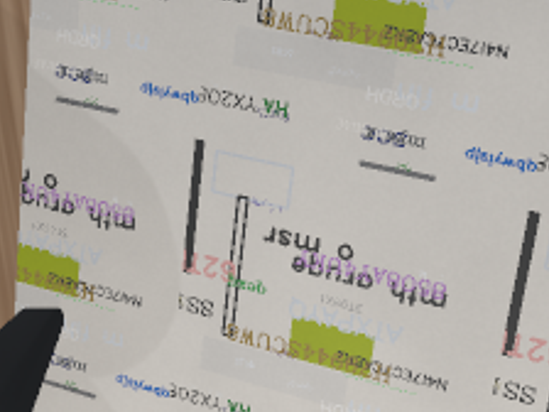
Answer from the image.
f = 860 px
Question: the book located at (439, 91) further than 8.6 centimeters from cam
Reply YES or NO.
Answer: YES

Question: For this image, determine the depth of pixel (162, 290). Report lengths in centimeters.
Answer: 18.1 centimeters

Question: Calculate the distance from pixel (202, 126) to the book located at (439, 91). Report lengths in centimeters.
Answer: 4.7 centimeters

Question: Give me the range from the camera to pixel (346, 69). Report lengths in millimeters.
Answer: 154 millimeters

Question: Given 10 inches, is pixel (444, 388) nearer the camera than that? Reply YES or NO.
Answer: YES

